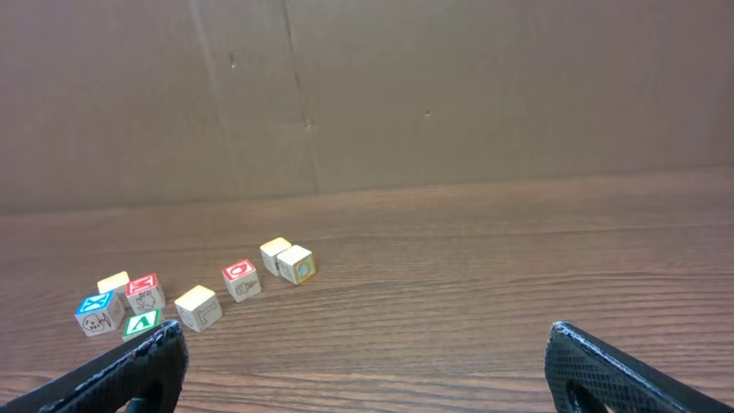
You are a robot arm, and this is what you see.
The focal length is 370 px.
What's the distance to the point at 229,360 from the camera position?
33.3 cm
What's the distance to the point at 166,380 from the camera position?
8.6 cm
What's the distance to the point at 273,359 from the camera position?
32.8 cm
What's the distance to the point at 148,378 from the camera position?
7.9 cm
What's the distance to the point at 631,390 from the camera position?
6.6 cm
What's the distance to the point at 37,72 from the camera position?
63.4 cm
